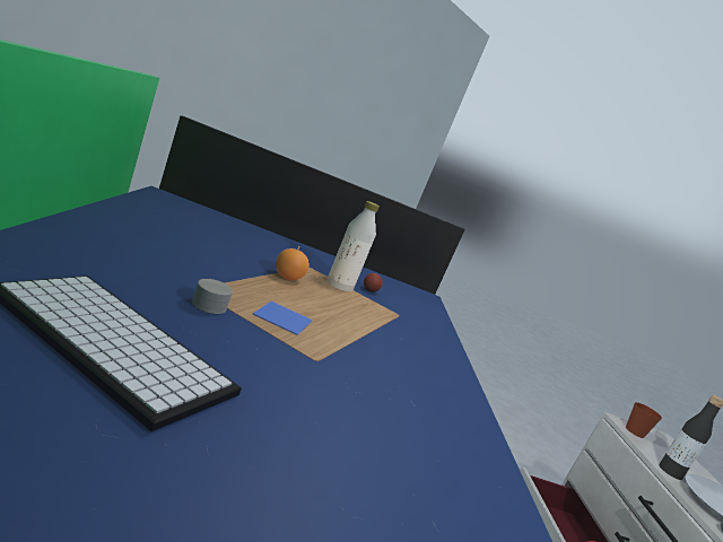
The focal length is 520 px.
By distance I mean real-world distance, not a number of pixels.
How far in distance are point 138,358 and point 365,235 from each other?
0.62m

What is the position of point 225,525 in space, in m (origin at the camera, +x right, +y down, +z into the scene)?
(-0.116, 0.217, 0.443)

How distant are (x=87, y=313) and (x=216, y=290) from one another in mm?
200

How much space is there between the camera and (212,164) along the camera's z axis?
1452mm

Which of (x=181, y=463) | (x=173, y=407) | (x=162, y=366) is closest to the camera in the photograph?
(x=181, y=463)

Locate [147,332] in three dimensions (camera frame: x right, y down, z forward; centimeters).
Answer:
(-26.7, 7.7, 64.9)

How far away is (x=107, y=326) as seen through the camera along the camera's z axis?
2.066 feet

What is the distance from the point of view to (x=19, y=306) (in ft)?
1.97

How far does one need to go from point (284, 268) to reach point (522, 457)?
6.193ft

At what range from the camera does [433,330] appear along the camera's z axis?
3.772 ft

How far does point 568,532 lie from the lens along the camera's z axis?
1569 millimetres

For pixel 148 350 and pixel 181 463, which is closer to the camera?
pixel 181 463

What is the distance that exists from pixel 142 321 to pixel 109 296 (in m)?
0.07

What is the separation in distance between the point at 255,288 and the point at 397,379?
32.0 cm

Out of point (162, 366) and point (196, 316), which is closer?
point (162, 366)

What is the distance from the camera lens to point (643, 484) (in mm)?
1353

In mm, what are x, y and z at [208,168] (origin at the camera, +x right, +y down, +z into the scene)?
(-428, -286, 1455)

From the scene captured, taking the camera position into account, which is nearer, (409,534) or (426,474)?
(409,534)

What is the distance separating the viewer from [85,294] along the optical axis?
2.225 ft

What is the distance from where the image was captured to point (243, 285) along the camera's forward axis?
96.3 centimetres

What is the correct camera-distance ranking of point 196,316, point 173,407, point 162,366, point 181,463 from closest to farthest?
point 181,463
point 173,407
point 162,366
point 196,316

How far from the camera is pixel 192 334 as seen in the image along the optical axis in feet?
2.37

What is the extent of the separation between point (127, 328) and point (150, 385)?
0.12m
